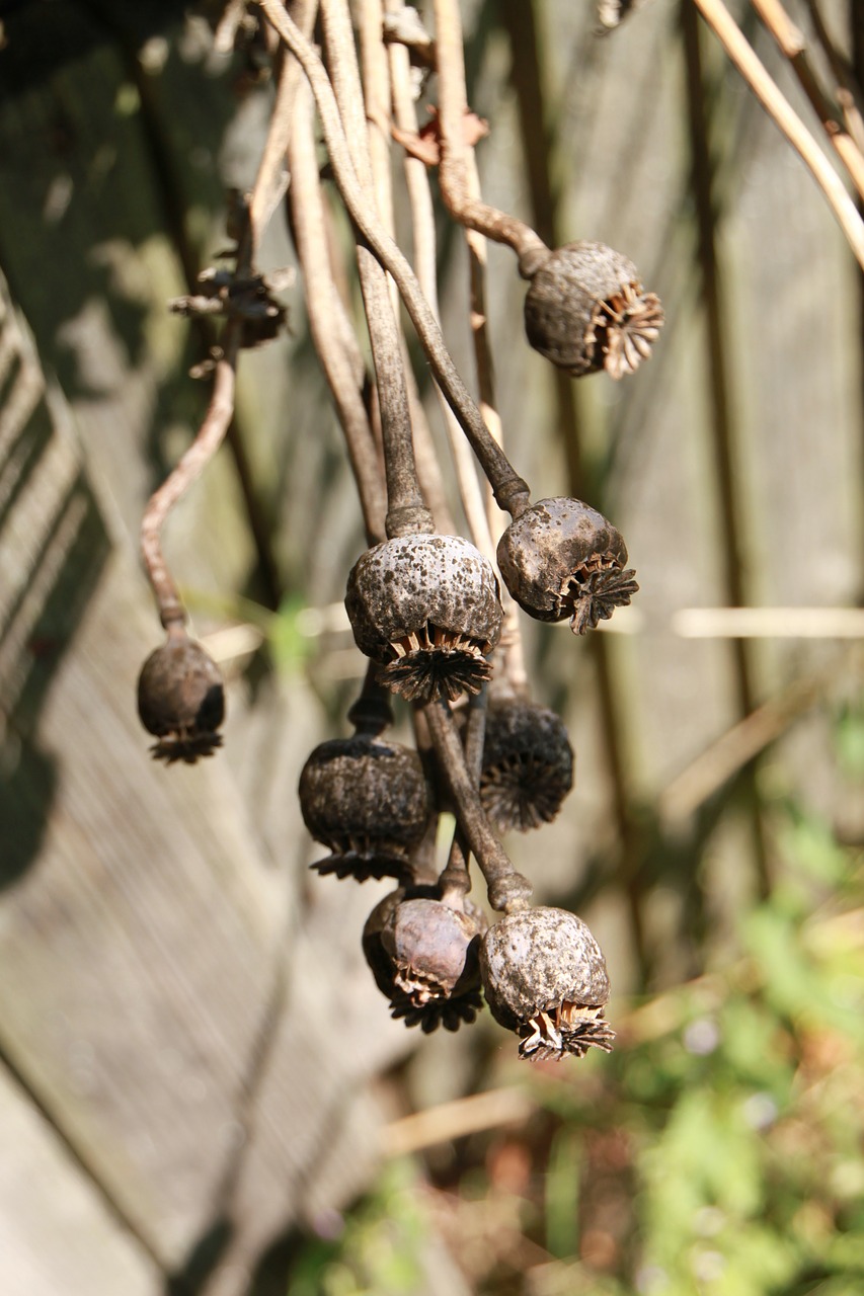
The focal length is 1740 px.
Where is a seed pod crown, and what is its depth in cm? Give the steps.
Position in the image: (425, 615)
Opposite edges: (396, 538), (457, 697)
Apparent size = √((457 − 396)² + (697 − 538)²) = 170 px
True size ≈ 3.2 cm
Distance from the camera = focal length × true size ÷ apparent size = 1740 × 3.2 ÷ 170 = 32.8 cm
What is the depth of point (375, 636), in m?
0.329
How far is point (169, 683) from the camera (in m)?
0.418
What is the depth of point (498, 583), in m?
0.339
